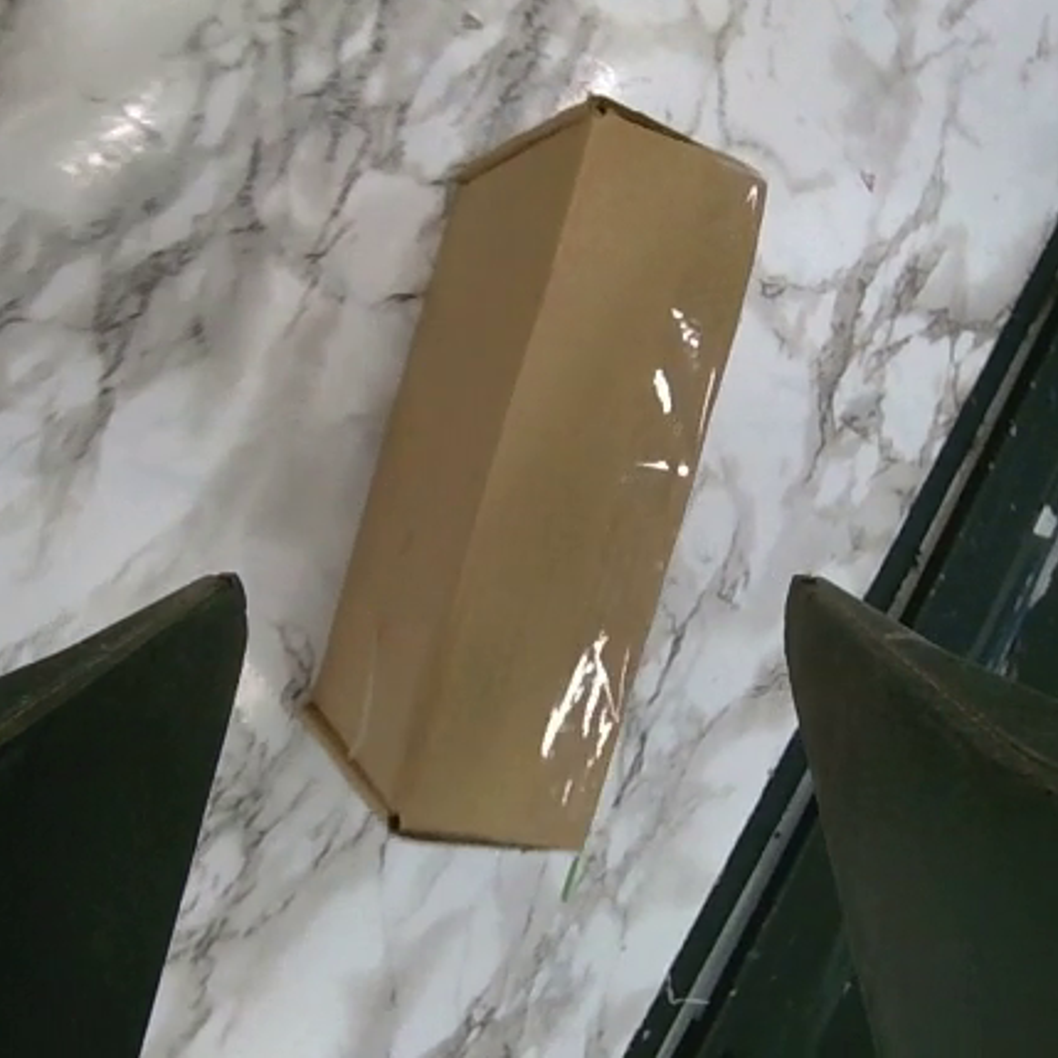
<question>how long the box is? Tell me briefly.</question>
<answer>It's 18.1 cm long.</answer>
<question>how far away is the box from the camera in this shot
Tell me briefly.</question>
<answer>It's about 23.0 cm away.</answer>
